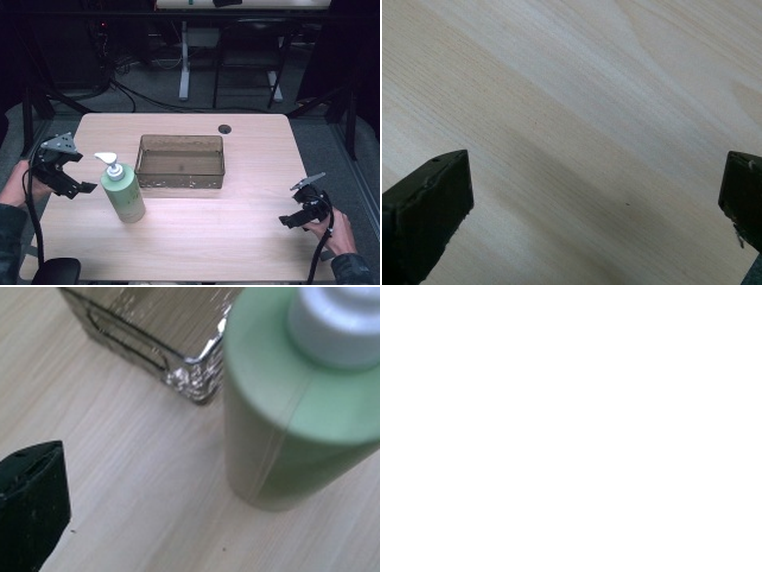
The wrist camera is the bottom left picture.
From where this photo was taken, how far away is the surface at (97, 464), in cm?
30.8 cm
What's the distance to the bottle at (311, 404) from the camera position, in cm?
11.3 cm
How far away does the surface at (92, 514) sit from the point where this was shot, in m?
0.293 m
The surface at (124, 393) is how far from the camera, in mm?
329 mm
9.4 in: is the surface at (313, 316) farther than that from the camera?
No
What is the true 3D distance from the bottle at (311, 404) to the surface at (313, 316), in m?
0.028 m
